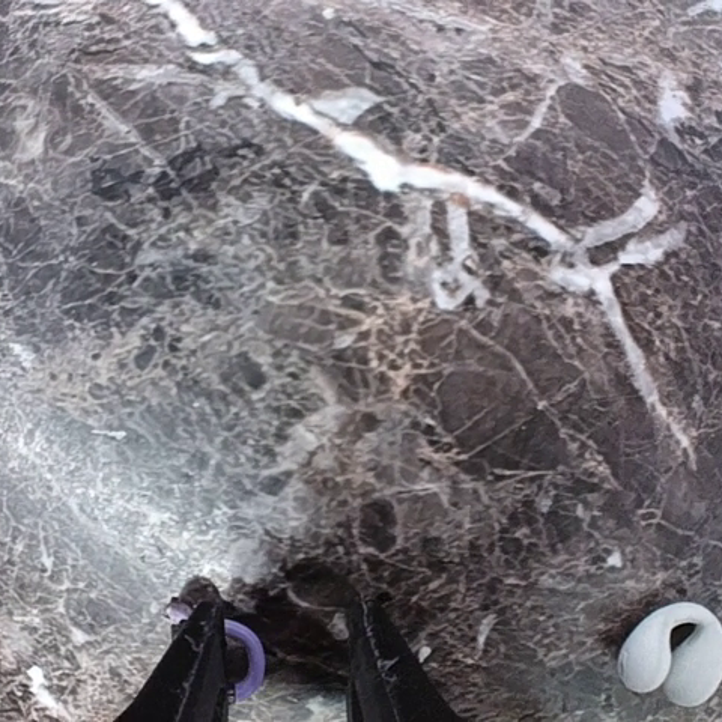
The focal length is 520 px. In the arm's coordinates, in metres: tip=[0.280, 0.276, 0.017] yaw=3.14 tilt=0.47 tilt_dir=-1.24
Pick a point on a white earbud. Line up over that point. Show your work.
White earbud: at (688, 665)
Going straight down, the gripper lands at: (292, 610)
Gap right in the picture ≈ 0.090 m
Gap up in the picture ≈ -0.015 m
Picture right, in the arm's axes = (cos(yaw), sin(yaw)) = (cos(3.14), sin(3.14)) = (-1.000, 0.002)
Picture up, in the arm's axes = (-sin(yaw), cos(yaw)) = (-0.002, -1.000)
Move = gap right × picture right + gap up × picture up = 0.090 × (-1.000, 0.002) + (-0.015) × (-0.002, -1.000) = (-0.090, 0.015) m
New position = tip + move = (0.280, 0.276) + (-0.090, 0.015) = (0.190, 0.291) m
Length of the move = √((-0.090)² + 0.015²) = 0.091 m
Already lined up (within 0.02 m)? 0.091 ≥ 0.02, so no
